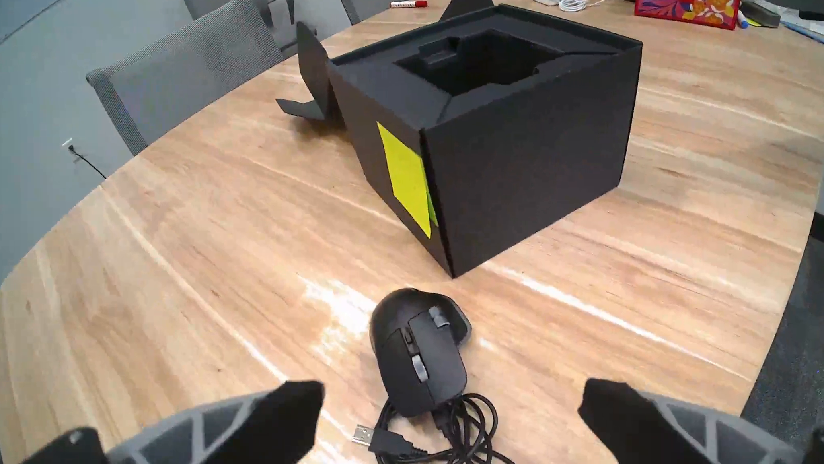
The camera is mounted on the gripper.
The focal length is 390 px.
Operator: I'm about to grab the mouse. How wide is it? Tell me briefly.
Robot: Maybe 7.9 centimeters.
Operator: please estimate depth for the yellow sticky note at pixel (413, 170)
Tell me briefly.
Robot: Close to 30.0 centimeters.
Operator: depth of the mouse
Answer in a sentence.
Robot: The mouse sits about 28.2 centimeters away.
